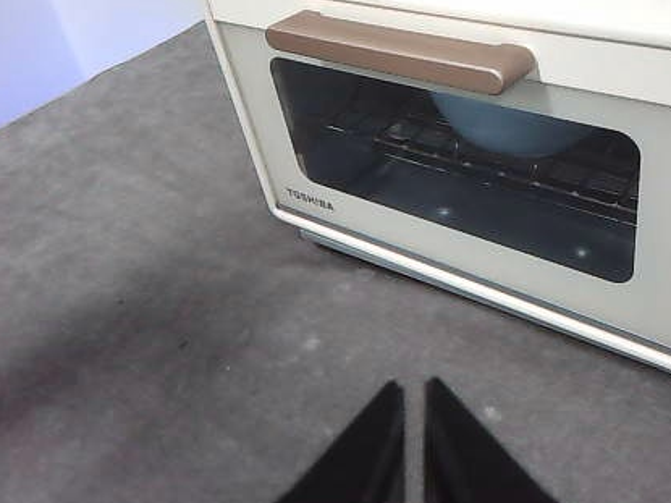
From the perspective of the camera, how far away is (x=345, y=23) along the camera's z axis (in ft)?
1.164

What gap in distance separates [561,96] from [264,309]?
262 millimetres

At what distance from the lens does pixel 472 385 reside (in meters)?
0.407

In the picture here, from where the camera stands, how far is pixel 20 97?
1039mm

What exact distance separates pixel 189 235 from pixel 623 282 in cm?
34.1

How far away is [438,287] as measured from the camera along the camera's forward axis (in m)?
0.457

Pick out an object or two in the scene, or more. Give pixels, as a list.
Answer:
- bowl [503, 133]

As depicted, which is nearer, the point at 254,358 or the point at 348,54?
the point at 348,54

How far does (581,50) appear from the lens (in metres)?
0.279

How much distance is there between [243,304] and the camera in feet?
1.640

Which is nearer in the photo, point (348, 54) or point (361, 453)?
point (361, 453)

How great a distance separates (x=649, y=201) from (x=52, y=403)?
364 millimetres

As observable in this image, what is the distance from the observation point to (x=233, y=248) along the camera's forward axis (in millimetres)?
551

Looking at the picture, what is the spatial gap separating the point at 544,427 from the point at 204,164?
0.396 metres

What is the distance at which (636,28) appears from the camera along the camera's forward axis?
261mm

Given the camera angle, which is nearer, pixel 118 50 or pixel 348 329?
pixel 348 329

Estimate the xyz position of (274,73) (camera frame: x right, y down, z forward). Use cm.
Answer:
(-3.6, -10.5, 43.0)

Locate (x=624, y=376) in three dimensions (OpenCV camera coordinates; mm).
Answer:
(158, 69, 389)
